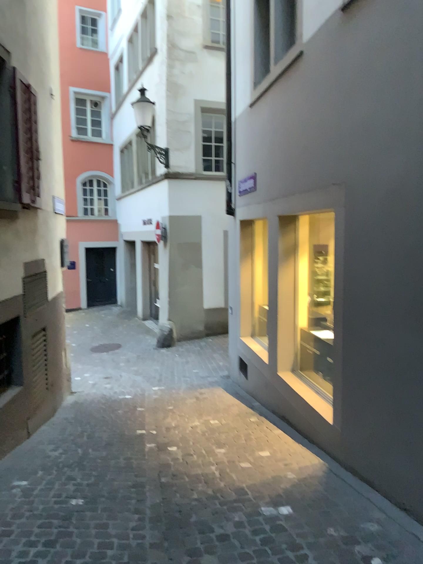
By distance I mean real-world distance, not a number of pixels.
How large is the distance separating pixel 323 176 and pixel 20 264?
2.78 metres

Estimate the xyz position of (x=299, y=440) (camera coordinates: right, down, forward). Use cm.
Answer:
(80, 148, 422)

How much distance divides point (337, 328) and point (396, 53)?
6.17ft

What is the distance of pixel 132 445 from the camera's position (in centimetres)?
425

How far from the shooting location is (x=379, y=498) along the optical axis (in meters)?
3.02

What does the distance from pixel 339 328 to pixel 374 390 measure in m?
0.59

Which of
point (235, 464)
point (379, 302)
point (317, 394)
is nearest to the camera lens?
point (379, 302)

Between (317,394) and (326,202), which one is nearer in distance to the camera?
(326,202)

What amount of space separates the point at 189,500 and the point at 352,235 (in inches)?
84.0

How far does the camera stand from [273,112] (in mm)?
4891

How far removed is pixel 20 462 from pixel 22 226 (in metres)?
2.02

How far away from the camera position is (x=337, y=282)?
3508 mm

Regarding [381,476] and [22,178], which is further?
[22,178]

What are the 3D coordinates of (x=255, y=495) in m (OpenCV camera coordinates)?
(0.30, 1.47, 3.14)

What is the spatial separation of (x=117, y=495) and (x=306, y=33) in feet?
12.9

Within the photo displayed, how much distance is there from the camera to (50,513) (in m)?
2.89

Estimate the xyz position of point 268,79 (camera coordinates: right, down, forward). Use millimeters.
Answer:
(605, -2044, 4879)

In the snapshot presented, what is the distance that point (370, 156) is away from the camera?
3055mm

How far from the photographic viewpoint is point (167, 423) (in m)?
4.86

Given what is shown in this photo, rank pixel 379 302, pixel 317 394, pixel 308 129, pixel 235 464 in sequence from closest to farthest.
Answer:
pixel 379 302
pixel 235 464
pixel 308 129
pixel 317 394

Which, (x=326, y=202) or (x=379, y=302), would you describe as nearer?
(x=379, y=302)

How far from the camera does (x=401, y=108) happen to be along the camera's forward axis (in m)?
2.70

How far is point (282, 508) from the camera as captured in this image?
292 centimetres
